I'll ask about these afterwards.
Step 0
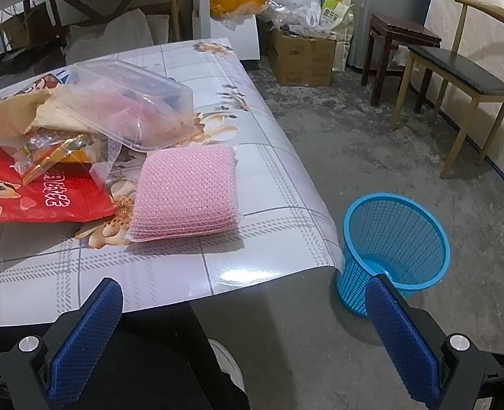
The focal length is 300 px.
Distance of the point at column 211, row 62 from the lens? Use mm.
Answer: 503 millimeters.
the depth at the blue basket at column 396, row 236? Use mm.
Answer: 669 millimeters.
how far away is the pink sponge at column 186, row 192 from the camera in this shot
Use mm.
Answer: 232 millimeters.
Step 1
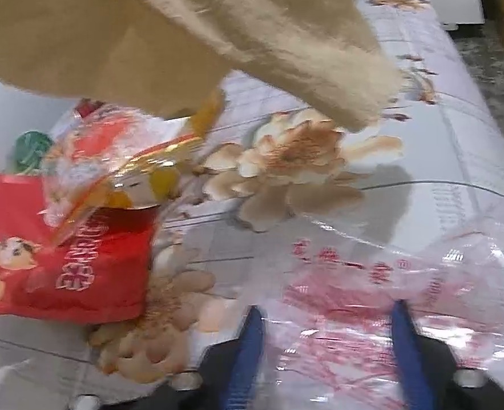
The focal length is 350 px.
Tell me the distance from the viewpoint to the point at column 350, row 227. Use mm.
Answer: 155 millimeters.
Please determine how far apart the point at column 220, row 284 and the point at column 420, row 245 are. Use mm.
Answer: 93 millimeters.
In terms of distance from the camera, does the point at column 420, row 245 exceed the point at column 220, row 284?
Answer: No.
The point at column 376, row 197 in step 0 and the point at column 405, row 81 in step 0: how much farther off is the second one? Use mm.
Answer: 429 millimeters.
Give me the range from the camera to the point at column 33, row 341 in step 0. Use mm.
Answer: 61 millimeters.
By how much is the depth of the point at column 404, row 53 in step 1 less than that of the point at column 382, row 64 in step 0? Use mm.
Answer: 968 millimeters.
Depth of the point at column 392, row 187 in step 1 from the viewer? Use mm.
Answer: 161 millimeters.
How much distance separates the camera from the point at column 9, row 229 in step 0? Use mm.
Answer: 226 millimeters.
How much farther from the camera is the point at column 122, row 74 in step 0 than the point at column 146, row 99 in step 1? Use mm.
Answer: 138 millimeters.
